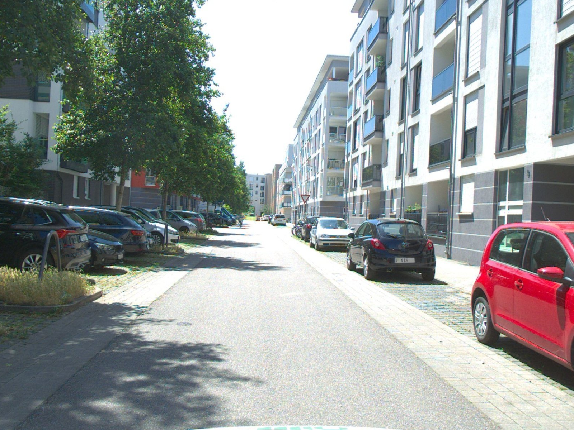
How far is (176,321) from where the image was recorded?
8087mm

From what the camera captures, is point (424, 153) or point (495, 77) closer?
point (495, 77)

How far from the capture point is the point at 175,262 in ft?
59.4

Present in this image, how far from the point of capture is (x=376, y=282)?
44.1ft

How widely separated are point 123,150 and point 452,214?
40.9ft

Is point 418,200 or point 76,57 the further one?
point 418,200

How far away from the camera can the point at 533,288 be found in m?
6.07

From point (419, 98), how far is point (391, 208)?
280 inches

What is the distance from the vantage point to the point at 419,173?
1066 inches

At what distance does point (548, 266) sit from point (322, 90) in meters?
64.5

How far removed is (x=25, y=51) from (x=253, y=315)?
4.94 metres

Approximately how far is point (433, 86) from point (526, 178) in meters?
10.2

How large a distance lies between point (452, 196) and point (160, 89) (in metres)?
11.7

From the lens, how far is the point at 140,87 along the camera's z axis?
20.3 m

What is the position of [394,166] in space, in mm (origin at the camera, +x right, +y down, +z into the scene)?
(5901, -2532, 32083)

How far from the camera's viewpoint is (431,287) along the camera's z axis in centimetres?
1273

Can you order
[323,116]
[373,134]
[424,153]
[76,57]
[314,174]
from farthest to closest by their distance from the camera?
[314,174] → [323,116] → [373,134] → [424,153] → [76,57]

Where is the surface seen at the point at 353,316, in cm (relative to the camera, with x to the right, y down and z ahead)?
(100, 145, 869)

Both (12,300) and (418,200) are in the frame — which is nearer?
(12,300)

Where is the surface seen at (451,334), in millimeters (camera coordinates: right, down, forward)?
(2140, 1489, 7632)

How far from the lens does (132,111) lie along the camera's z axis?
19.7 meters

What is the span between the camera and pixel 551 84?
15.4 meters

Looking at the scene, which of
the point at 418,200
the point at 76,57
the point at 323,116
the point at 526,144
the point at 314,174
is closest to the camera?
the point at 76,57
